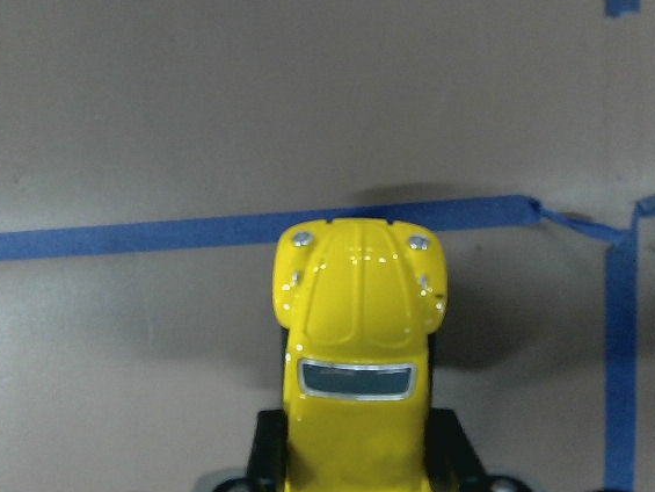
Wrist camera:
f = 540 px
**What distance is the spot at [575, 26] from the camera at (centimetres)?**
16.8

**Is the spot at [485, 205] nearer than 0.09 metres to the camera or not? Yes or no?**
no

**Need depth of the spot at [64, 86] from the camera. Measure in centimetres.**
18.1

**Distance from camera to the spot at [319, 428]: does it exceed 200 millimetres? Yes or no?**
no

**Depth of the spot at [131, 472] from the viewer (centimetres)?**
20.5

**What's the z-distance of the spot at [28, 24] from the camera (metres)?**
0.178

